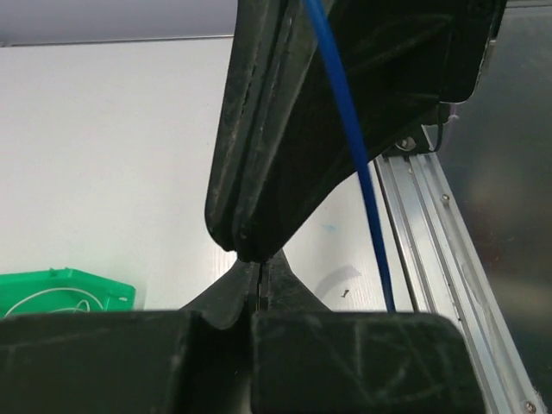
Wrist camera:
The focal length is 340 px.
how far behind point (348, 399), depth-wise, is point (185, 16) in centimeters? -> 65.8 cm.
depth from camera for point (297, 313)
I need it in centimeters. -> 3.4 cm.
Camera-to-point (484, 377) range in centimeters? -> 32.7 cm.
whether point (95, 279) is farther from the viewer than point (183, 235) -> No.
